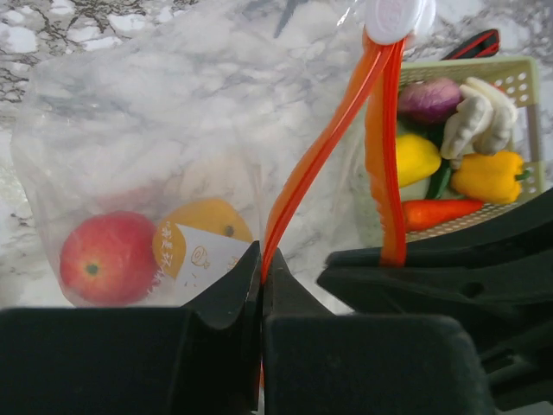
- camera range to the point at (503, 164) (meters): 0.44
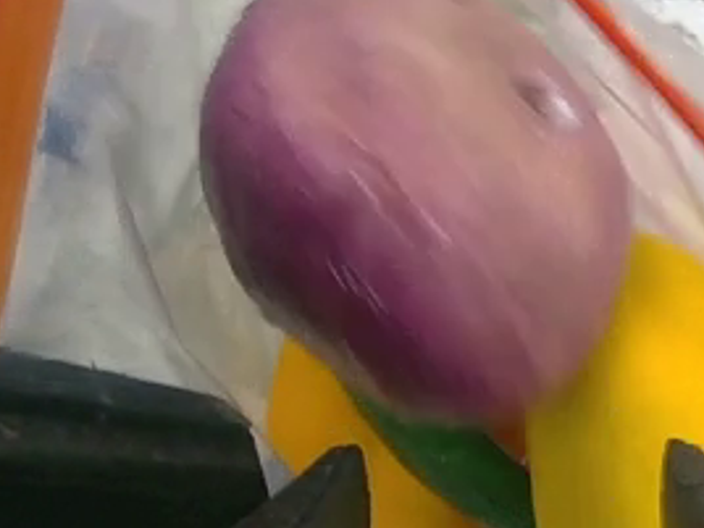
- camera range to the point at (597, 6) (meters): 0.33
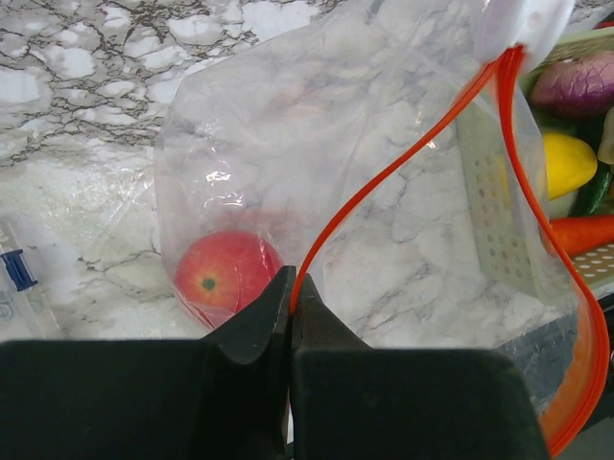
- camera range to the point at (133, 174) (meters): 0.29
